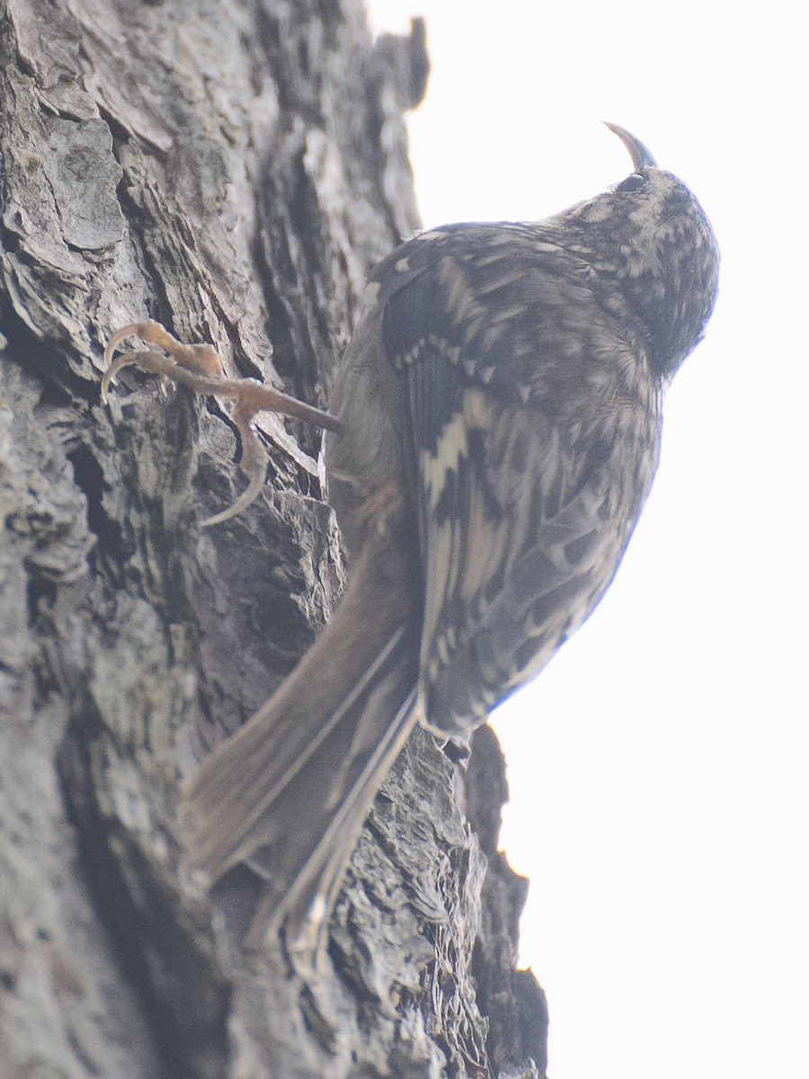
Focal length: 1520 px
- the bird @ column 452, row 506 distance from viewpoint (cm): 19
